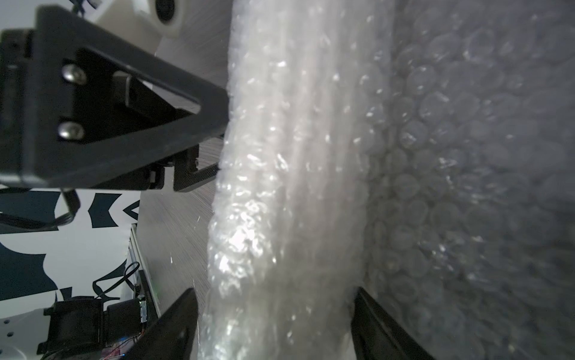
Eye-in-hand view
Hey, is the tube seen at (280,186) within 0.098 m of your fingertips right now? yes
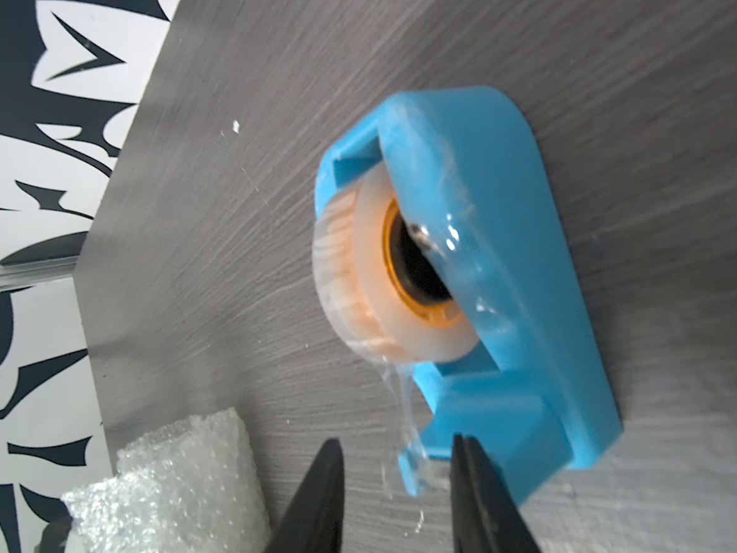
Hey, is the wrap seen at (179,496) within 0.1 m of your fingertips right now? no
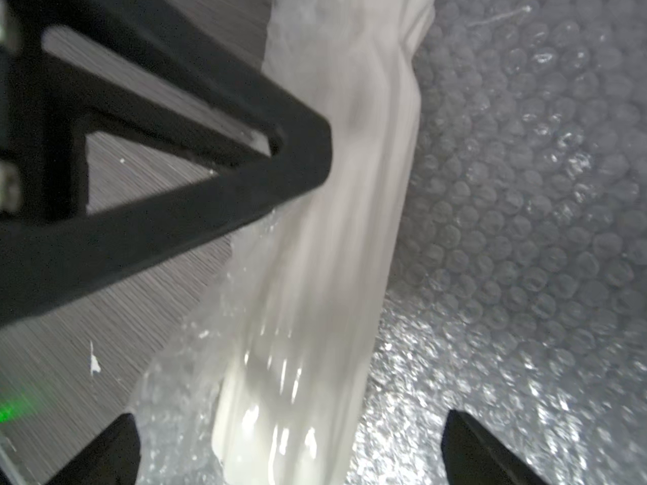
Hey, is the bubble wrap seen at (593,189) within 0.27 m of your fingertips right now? yes
